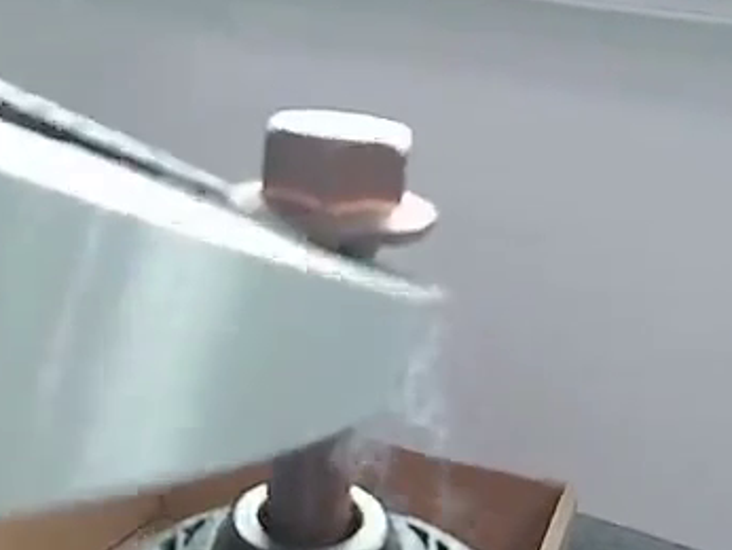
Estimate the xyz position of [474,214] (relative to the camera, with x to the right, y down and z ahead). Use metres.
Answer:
(0.051, -0.028, 0.453)

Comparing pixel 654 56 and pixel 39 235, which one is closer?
pixel 39 235

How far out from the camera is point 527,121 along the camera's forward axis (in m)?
0.432

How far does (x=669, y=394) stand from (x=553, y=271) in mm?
78

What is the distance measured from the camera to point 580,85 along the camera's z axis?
0.420 metres

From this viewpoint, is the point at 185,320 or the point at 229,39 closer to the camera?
the point at 185,320

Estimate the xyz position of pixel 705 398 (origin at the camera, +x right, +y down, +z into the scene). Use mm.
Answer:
(155, 56, 433)

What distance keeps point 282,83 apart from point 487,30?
105 millimetres

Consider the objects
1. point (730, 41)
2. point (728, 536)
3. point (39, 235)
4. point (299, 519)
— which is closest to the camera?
point (39, 235)

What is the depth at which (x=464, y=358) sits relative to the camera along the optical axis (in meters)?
0.474

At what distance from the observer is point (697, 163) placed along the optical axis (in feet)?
1.345

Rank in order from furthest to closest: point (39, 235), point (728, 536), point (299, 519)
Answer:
point (728, 536) → point (299, 519) → point (39, 235)

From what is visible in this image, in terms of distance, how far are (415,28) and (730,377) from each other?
21.1 cm

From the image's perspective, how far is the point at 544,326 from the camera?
453mm

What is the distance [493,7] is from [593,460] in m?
0.216

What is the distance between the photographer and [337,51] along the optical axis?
1.502ft

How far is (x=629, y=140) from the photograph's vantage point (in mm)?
418

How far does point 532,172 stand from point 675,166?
62mm

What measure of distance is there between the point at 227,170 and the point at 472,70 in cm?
13.8

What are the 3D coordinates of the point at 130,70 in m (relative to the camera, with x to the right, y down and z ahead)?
(-0.120, -0.103, 0.505)

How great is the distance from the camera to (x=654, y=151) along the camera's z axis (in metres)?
0.415

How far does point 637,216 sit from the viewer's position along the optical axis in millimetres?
425

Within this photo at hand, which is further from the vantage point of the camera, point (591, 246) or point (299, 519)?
point (591, 246)
